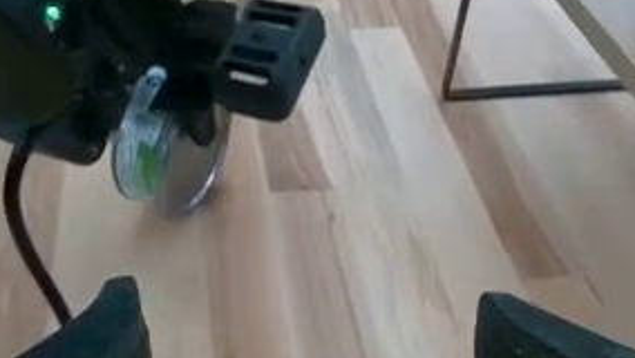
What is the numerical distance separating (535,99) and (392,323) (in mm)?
242

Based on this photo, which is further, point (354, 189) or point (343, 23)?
point (343, 23)

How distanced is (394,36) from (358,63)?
0.053m

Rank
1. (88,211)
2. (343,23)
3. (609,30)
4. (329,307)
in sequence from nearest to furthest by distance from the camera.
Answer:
1. (609,30)
2. (329,307)
3. (88,211)
4. (343,23)

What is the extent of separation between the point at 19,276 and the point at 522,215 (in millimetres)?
304

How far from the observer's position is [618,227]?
0.459 meters

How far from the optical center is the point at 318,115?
52.1cm

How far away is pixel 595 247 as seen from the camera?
1.460ft

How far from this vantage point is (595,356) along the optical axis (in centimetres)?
8.3

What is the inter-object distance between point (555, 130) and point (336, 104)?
0.509 ft

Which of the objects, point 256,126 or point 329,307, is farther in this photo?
point 256,126

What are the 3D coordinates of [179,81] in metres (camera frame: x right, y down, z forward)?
(-0.064, -0.045, 0.333)

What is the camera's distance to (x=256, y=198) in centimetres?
45.5

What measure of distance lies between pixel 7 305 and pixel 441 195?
10.58 inches

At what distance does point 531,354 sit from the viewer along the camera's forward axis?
0.305 ft

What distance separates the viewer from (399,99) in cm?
54.1

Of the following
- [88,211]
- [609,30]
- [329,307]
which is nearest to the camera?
[609,30]

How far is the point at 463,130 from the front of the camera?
1.703ft

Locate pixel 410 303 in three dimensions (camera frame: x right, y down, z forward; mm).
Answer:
(50, 68, 403)

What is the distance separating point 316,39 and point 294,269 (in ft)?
0.467

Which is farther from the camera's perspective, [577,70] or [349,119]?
[577,70]

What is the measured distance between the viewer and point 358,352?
1.235 feet

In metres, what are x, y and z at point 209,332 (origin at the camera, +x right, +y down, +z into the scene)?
(-0.058, 0.081, 0.378)
